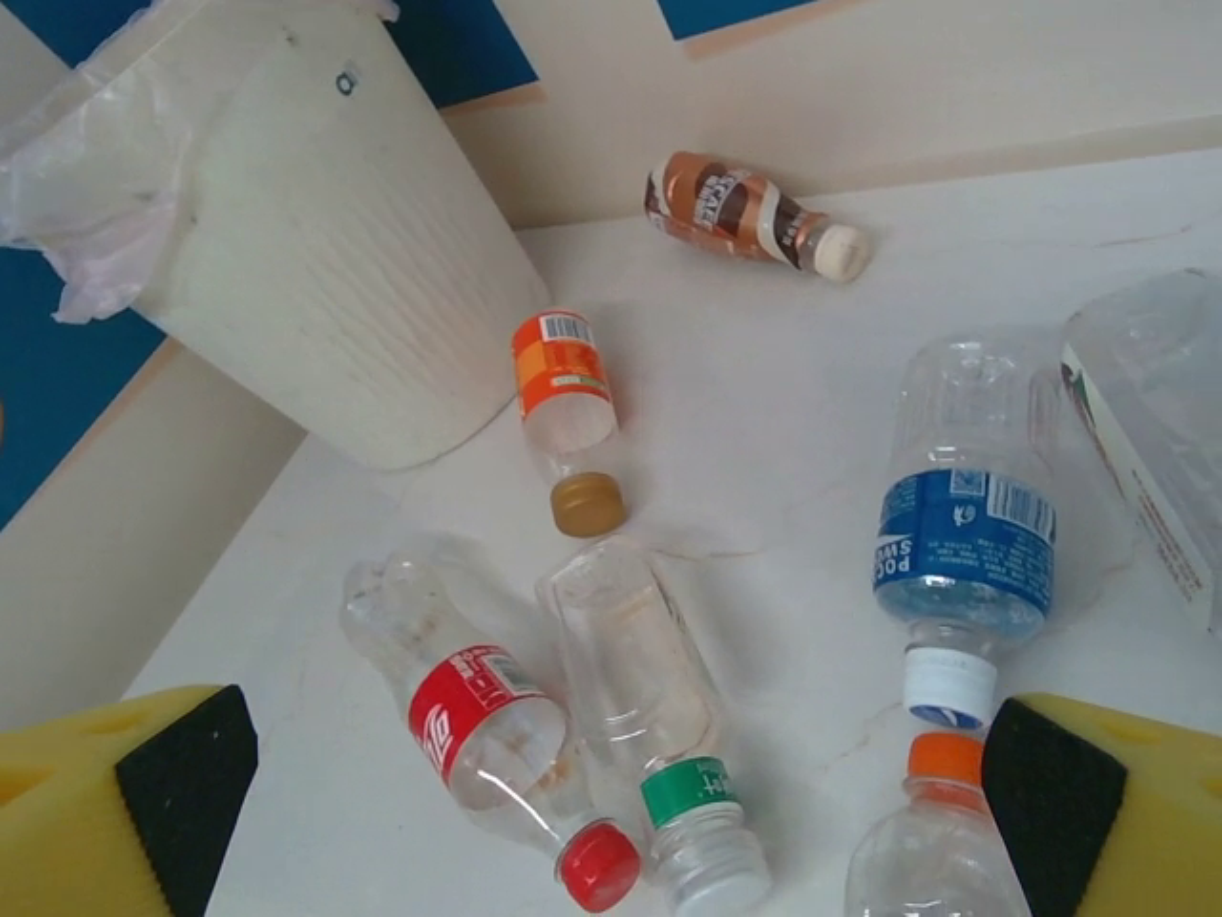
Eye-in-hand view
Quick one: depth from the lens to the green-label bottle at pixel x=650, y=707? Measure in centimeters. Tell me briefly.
Close to 31.2 cm.
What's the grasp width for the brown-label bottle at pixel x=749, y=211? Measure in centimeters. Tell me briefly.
Close to 4.8 cm.
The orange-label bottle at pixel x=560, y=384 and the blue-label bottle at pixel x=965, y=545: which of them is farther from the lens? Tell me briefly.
Farther: the orange-label bottle
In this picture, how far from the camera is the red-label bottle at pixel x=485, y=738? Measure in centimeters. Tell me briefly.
Roughly 32.8 cm.
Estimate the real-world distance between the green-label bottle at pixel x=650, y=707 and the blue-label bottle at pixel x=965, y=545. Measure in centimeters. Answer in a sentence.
The distance is about 14.0 cm.
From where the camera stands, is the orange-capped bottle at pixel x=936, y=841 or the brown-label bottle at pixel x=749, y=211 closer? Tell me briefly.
The orange-capped bottle, I think.
